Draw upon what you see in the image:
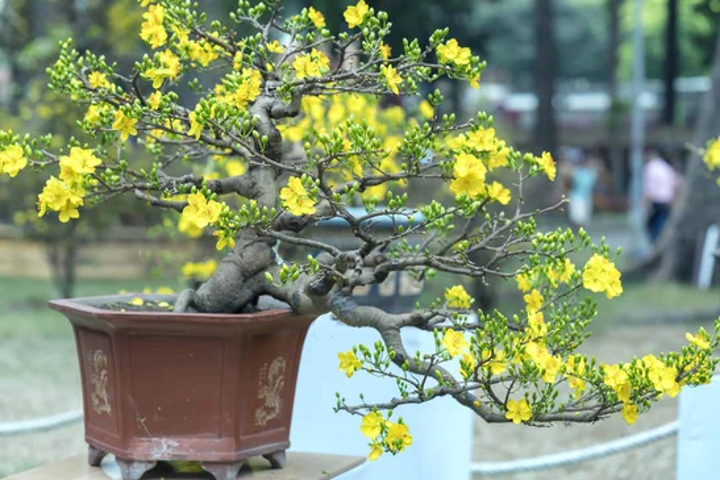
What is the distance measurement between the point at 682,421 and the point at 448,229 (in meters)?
1.16

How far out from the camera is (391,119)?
5.28 meters

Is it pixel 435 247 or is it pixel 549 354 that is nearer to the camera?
pixel 549 354

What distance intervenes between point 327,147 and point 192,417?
2.12 feet

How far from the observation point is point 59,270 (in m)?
10.8

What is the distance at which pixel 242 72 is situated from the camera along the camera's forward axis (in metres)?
2.54

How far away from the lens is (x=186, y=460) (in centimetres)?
258

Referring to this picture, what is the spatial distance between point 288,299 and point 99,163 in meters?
0.51

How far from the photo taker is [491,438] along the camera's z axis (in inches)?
248

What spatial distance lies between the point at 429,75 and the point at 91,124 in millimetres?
717

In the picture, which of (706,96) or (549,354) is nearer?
(549,354)

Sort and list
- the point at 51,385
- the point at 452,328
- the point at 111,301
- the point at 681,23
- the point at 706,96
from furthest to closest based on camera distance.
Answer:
1. the point at 681,23
2. the point at 706,96
3. the point at 51,385
4. the point at 111,301
5. the point at 452,328

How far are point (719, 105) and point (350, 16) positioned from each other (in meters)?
10.9

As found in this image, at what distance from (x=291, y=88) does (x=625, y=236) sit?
20.8 metres

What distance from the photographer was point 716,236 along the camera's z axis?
11971 mm

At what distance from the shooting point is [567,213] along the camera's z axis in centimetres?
2142

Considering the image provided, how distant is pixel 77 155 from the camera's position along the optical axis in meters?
2.34

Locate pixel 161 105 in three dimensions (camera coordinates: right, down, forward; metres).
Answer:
(-0.40, -0.27, 2.40)

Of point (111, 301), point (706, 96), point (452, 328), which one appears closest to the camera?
point (452, 328)

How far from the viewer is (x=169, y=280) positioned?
10.6 m

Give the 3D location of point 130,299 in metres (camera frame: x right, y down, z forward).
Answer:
(-0.56, 0.14, 2.90)

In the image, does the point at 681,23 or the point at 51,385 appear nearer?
the point at 51,385

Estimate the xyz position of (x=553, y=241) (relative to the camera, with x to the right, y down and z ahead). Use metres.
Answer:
(0.39, 0.00, 2.43)
